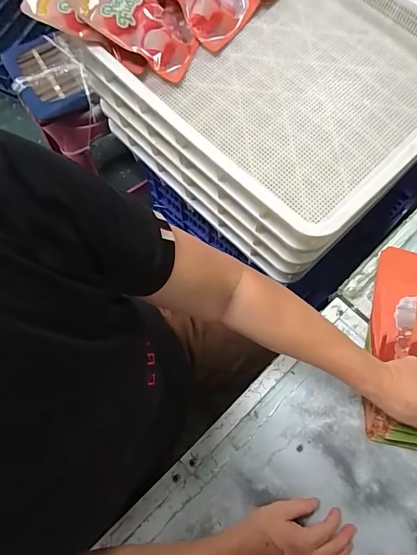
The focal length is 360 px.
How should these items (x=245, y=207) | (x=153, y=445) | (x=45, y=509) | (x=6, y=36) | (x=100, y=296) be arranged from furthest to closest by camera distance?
(x=6, y=36), (x=245, y=207), (x=153, y=445), (x=45, y=509), (x=100, y=296)

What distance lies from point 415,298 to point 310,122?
36.1cm

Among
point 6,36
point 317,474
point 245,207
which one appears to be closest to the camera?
point 317,474

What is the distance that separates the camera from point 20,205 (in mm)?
212

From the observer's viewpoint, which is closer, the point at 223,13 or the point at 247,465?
the point at 247,465

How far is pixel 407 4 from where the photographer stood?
71.4 cm

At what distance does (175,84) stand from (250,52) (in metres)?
0.160

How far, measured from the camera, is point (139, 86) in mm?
654

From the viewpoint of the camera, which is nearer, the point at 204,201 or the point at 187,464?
the point at 187,464

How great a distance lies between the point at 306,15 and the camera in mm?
752

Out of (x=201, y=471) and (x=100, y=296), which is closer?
(x=100, y=296)

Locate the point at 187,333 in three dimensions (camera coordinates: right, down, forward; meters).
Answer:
(-0.038, 0.107, 0.631)

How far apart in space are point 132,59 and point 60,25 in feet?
0.417

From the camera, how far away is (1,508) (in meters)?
0.319

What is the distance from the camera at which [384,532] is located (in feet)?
1.521

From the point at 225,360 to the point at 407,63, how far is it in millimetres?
647

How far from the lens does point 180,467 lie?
19.56 inches

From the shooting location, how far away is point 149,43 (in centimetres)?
68.5

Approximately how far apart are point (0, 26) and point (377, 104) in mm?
1339

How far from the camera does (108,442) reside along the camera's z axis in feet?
1.261

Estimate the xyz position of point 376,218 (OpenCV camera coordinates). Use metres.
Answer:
(0.450, -0.145, 0.976)

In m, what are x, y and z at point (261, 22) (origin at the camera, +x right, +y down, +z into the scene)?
(0.102, -0.483, 0.745)

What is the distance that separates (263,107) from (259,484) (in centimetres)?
64.4
